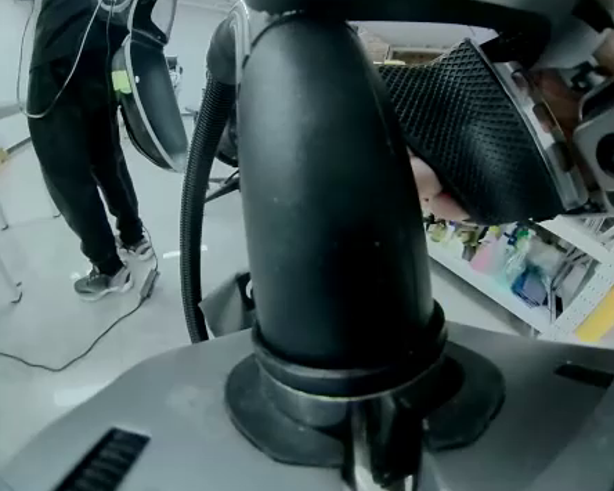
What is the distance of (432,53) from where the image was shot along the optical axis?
101.9cm

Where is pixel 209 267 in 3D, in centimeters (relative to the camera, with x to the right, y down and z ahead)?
(-45.4, 10.9, 98.3)

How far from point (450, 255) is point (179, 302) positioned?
50.21 inches

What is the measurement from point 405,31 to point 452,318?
1.83 meters

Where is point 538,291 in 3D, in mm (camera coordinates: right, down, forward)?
(1032, 273, 606)

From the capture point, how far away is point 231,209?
1.40m

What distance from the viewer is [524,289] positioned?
649 millimetres

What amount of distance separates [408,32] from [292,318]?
1796 mm

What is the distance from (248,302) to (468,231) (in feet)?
3.53

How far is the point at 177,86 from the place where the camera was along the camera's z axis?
7.467 ft

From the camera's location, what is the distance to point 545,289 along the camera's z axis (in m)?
0.59

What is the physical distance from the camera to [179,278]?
0.91m

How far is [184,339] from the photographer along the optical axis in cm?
70.5

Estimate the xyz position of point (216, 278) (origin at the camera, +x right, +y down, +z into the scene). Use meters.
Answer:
(-0.401, 0.152, 0.941)

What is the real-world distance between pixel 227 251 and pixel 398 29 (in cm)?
179.4

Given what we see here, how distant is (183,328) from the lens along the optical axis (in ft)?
2.42

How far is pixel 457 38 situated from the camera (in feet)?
2.25
